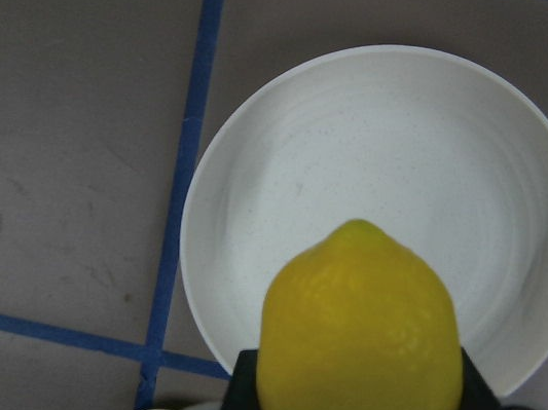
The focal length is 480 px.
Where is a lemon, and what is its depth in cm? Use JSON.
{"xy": [359, 355], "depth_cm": 12.4}
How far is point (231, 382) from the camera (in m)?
0.133
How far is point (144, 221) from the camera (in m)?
0.257
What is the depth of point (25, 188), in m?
0.253
